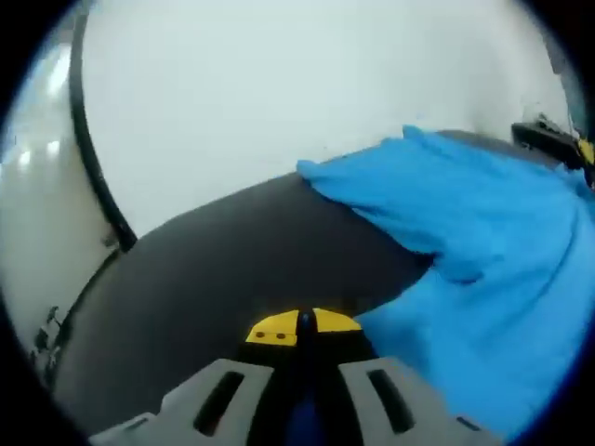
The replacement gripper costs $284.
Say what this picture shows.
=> A gripper with yellow-marked tips is held over a dark surface with a crumpled blue cloth on it.
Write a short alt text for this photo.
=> Blue cloth on a dark table
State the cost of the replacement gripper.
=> The replacement gripper costs $284.
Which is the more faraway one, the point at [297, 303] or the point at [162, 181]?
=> The point at [162, 181].
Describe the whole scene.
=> A rumpled bright blue cloth lies across the right side of a dark grey surface, with a plain white area behind it. A gripper with yellow and black tips reaches in from the bottom, and a dark object with some yellow is partly visible at the right edge. The corners of the view are black, and a pale, shiny area is visible at the left.
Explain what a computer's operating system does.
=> An operating system manages a computer's hardware and lets other programs run on it.
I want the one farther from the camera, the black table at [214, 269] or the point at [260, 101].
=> The point at [260, 101].
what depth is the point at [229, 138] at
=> 45.2 centimetres.
